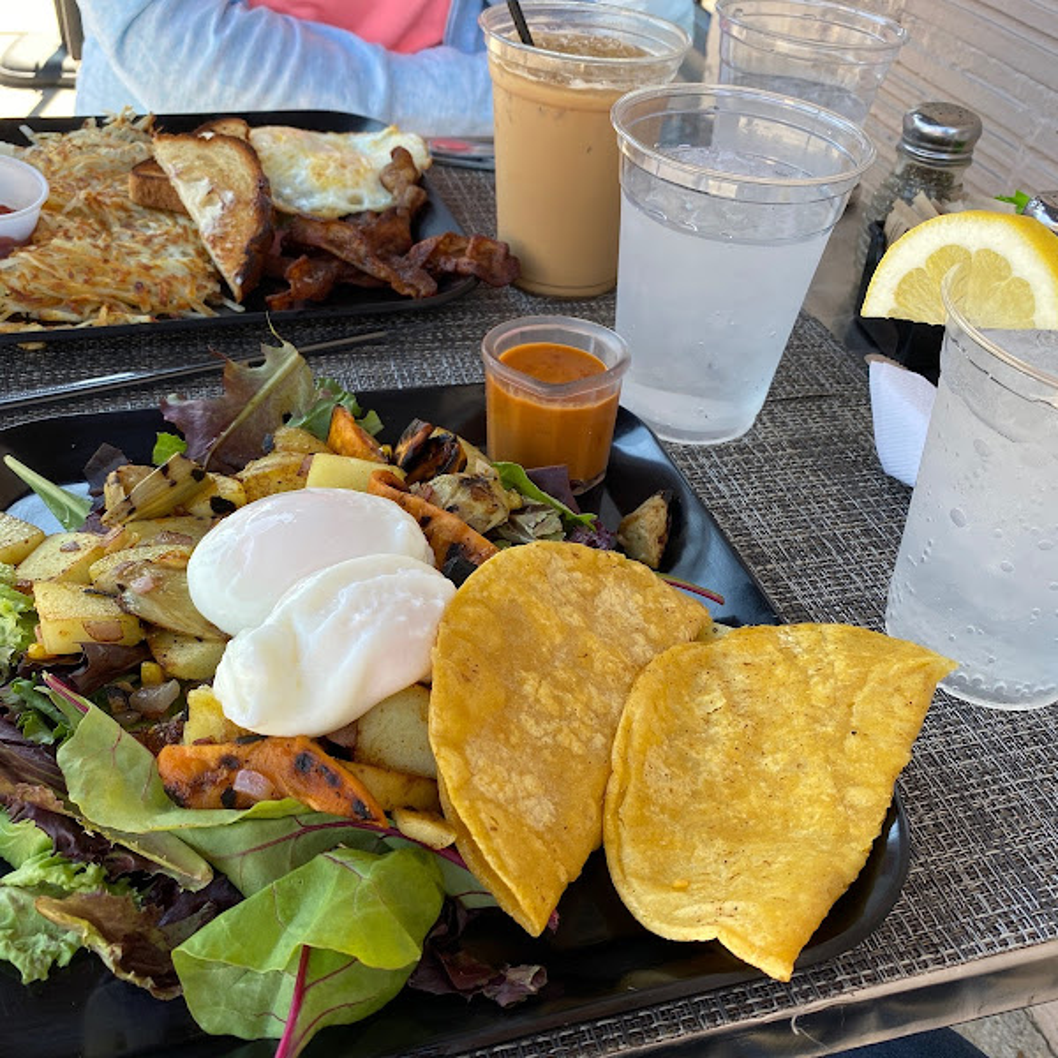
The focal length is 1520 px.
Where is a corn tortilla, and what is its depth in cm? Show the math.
Position in the image: (540, 709)
Edge pixels: (498, 900), (582, 547)
Apparent size = √((582 − 498)² + (900 − 547)²) = 363 px
True size ≈ 11.4 cm
Distance from the camera = focal length × true size ÷ apparent size = 1520 × 11.4 ÷ 363 = 47.7 cm
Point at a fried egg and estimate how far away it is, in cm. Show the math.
Position in the image: (332, 168)
Edge pixels: (263, 168), (429, 164)
Apparent size = √((429 − 263)² + (168 − 164)²) = 166 px
True size ≈ 8.5 cm
Distance from the camera = focal length × true size ÷ apparent size = 1520 × 8.5 ÷ 166 = 77.8 cm
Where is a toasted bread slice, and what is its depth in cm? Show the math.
Position in the image: (223, 201)
Edge pixels: (191, 134), (256, 284)
Apparent size = √((256 − 191)² + (284 − 134)²) = 163 px
True size ≈ 7.9 cm
Distance from the camera = focal length × true size ÷ apparent size = 1520 × 7.9 ÷ 163 = 73.7 cm
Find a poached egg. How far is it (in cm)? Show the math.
Position in the image: (291, 549)
Edge pixels: (187, 586), (406, 512)
Apparent size = √((406 − 187)² + (586 − 512)²) = 231 px
True size ≈ 7.6 cm
Distance from the camera = focal length × true size ÷ apparent size = 1520 × 7.6 ÷ 231 = 50.0 cm
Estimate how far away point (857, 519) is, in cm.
63.7
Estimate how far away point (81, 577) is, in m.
0.521
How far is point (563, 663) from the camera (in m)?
0.493
